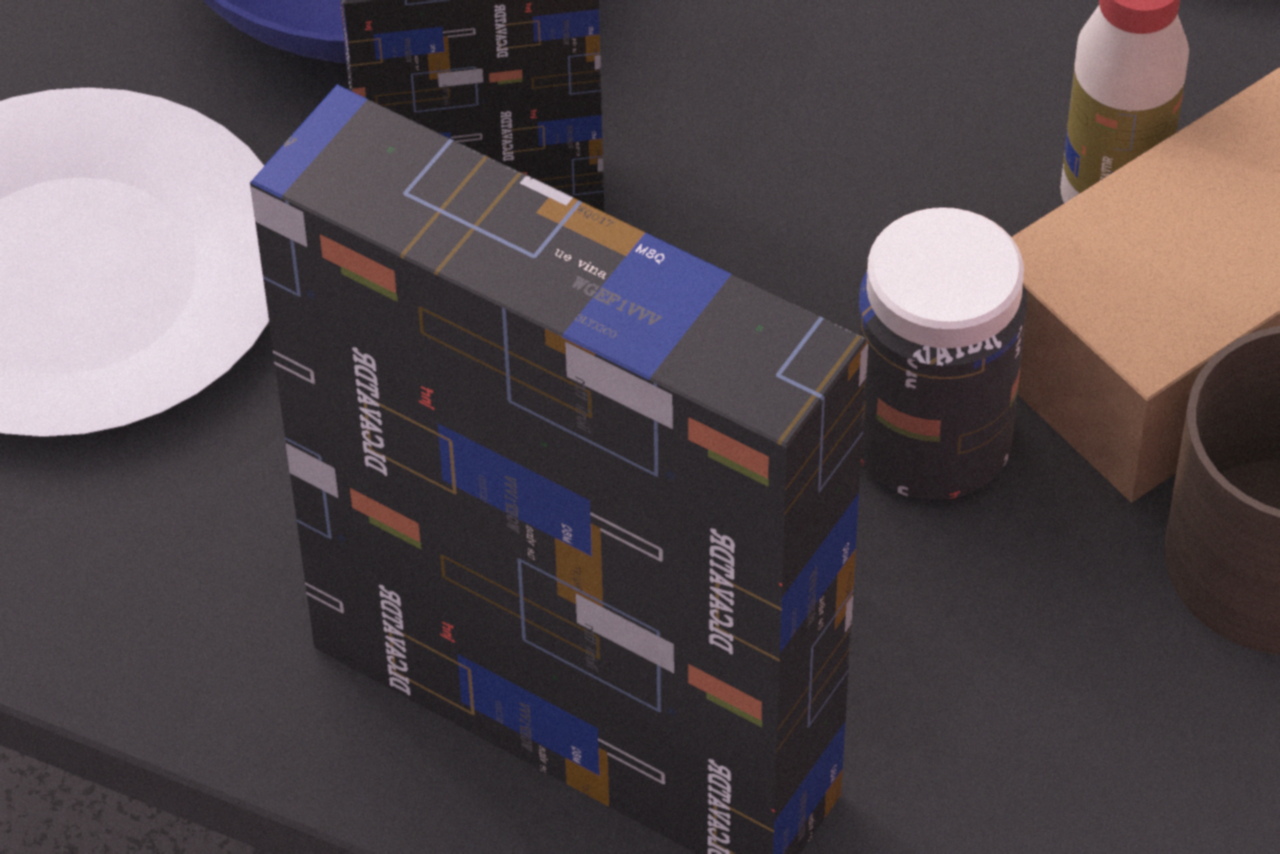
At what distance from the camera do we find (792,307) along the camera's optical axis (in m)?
1.194

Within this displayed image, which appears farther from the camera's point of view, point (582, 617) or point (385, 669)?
point (385, 669)

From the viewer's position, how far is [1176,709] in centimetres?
142.0

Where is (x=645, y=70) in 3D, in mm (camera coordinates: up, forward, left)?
(146, 1608, -2)

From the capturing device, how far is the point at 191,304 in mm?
1530

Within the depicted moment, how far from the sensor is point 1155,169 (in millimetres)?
1488

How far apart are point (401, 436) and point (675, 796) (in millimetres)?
172

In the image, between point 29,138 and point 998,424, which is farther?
point 29,138

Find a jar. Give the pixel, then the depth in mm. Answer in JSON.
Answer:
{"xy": [941, 352], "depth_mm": 1403}

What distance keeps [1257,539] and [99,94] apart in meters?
0.510

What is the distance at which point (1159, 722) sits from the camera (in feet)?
4.649

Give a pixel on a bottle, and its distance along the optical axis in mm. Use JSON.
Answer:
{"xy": [1123, 88], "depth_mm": 1487}

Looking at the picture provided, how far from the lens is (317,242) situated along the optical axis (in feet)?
4.036

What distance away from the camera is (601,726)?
4.450 ft

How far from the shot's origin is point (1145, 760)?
4.617ft

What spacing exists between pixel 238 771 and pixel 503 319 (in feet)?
0.917

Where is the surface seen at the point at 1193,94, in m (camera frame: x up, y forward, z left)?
(0.135, 1.597, -0.226)

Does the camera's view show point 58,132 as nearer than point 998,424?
No

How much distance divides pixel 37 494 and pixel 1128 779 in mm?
423
